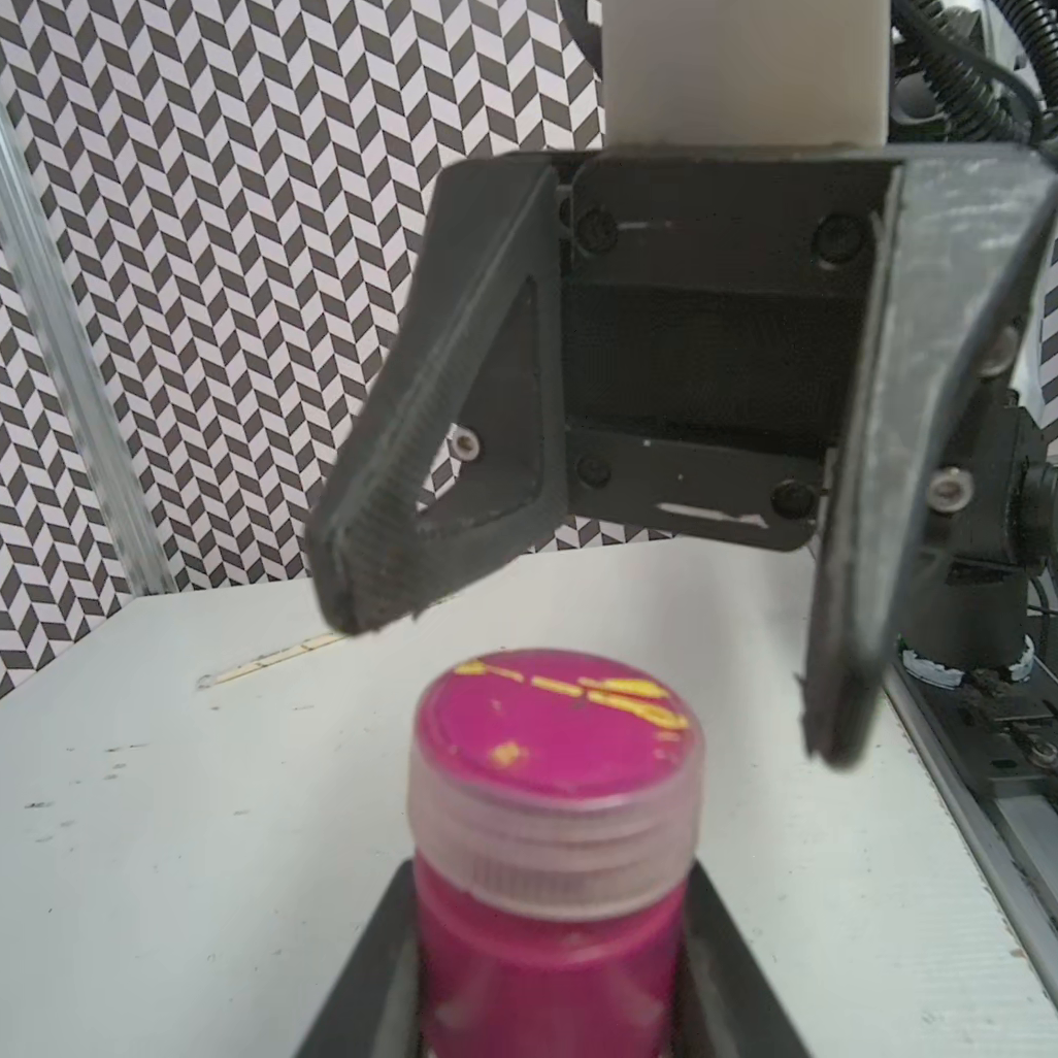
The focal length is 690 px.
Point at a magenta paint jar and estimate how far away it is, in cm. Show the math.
Location: (552, 737)
Endpoints: (417, 854), (693, 854)
Apparent size = 693 - 417 = 276 px
Actual size ≈ 2.9 cm
Distance from the camera = focal length * actual size / apparent size = 690 * 2.9 / 276 = 7.2 cm
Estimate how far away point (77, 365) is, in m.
0.690
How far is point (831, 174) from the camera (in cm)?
10.9
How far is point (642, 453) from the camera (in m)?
0.139
